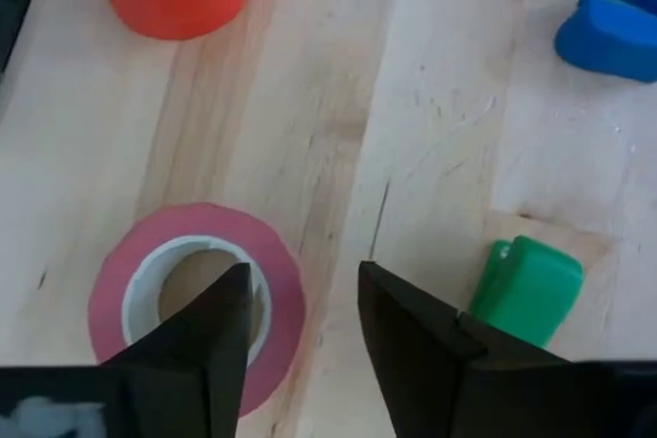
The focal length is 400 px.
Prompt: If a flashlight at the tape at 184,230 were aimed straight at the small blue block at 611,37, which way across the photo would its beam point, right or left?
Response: right

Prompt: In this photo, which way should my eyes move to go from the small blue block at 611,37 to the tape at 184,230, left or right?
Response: left

